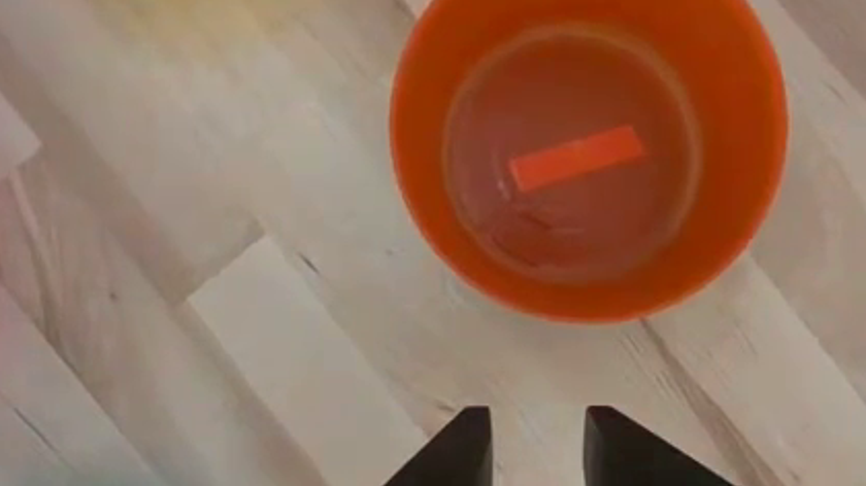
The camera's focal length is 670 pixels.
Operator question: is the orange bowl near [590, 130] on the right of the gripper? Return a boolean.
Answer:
true
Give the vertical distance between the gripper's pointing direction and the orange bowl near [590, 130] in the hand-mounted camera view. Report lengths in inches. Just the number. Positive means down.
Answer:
-1.3
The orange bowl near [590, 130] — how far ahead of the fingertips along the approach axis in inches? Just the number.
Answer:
6.1
